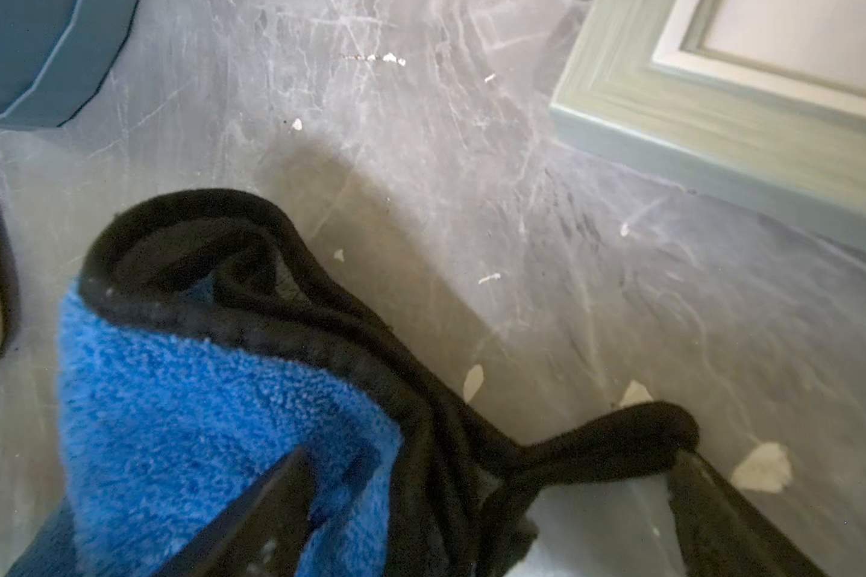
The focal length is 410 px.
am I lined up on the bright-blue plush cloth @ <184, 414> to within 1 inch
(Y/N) N
